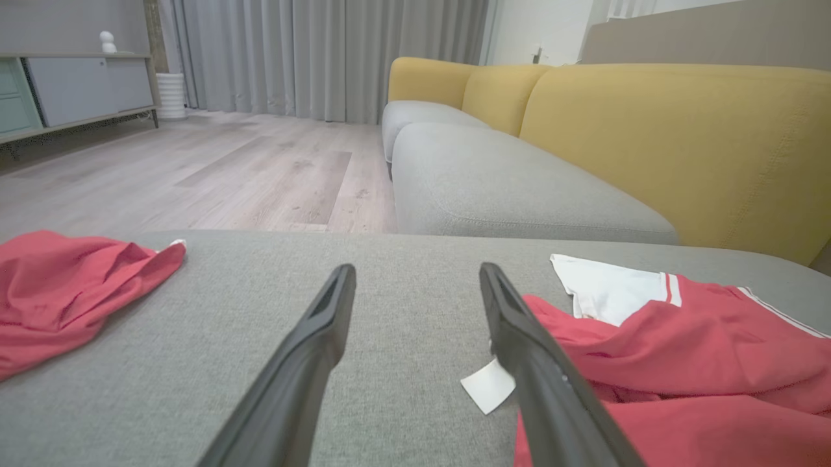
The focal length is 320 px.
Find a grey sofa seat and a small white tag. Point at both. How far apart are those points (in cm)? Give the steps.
Grey sofa seat: pixel (483, 185), depth ≈ 67.2 cm
Small white tag: pixel (489, 384), depth ≈ 20.4 cm
Difference in the image plane ≈ 24.0 cm
Depth difference = 67.2 - 20.4 = 46.8 cm
Straight-line distance = √(difference in the image plane² + depth difference²) = √(24.0² + 46.8²) = 52.6 cm
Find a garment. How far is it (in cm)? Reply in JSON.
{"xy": [70, 277], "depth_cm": 23.8}
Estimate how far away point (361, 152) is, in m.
2.29
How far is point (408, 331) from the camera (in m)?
0.24
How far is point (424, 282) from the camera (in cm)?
30.1
